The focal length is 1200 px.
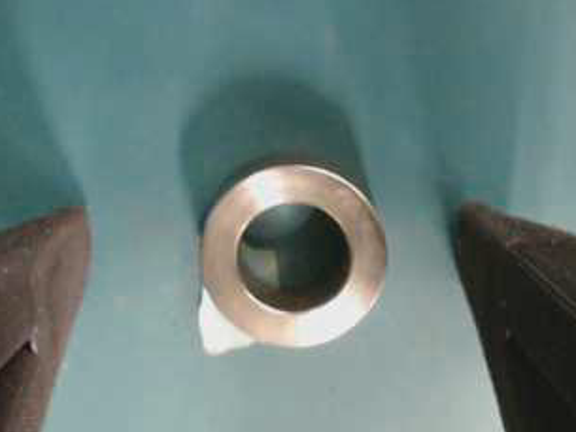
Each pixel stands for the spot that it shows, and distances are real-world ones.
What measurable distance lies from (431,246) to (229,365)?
32 mm

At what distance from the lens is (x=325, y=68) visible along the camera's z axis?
0.15 m

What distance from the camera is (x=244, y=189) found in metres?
0.15

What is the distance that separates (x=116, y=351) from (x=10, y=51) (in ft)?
0.14

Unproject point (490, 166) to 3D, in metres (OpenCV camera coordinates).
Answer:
(0.027, -0.006, 0.159)

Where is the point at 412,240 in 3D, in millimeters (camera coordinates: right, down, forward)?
(17, 3, 161)

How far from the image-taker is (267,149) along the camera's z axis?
158 millimetres

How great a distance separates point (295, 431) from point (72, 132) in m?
0.05

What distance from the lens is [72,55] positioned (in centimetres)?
15.4

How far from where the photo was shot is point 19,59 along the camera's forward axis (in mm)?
155

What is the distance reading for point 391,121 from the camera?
15.7cm

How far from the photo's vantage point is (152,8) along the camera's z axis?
15.3 cm

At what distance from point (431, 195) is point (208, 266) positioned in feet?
0.10

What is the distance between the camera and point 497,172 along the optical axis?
0.16m

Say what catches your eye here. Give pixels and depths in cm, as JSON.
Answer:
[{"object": "washer", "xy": [293, 257], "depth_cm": 16.4}]
